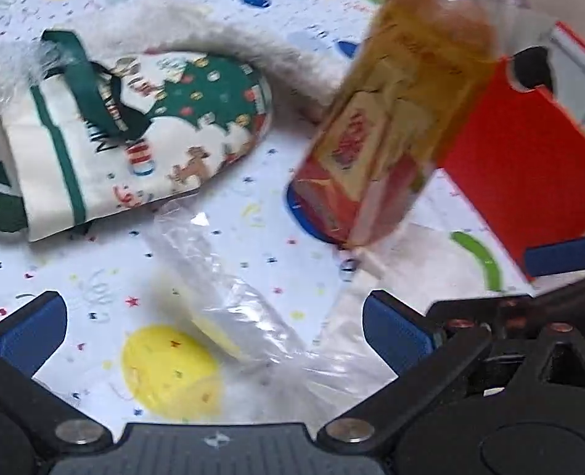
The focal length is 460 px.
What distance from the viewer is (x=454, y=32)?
169 mm

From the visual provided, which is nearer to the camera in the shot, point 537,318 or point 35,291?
point 537,318

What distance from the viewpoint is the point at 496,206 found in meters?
0.310

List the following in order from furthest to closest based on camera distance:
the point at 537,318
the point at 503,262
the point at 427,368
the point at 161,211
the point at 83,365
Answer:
the point at 503,262 > the point at 161,211 > the point at 83,365 > the point at 537,318 > the point at 427,368

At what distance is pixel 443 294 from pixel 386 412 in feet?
0.647

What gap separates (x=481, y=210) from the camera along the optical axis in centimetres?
32.3

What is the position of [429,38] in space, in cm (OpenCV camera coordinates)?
(5.9, -8.0, 17.3)

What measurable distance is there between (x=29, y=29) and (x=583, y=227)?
0.429 m

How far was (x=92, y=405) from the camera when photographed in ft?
0.563

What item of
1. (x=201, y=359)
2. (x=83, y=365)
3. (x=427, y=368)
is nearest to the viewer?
(x=427, y=368)

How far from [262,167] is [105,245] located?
111 millimetres

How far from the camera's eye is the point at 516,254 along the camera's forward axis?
0.996ft

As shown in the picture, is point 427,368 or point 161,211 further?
point 161,211

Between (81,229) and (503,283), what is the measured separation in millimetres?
264

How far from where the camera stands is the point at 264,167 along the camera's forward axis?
0.283 meters

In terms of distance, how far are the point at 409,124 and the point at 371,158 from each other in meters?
0.027

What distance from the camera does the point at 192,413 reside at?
0.606 feet

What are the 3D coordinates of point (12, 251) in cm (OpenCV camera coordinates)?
(-13.5, 1.0, 19.5)

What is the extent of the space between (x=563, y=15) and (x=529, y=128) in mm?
594

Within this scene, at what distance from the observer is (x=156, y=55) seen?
0.252 metres

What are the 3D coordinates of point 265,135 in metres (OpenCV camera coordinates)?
(-0.017, -0.067, 0.300)

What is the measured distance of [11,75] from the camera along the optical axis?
0.213m
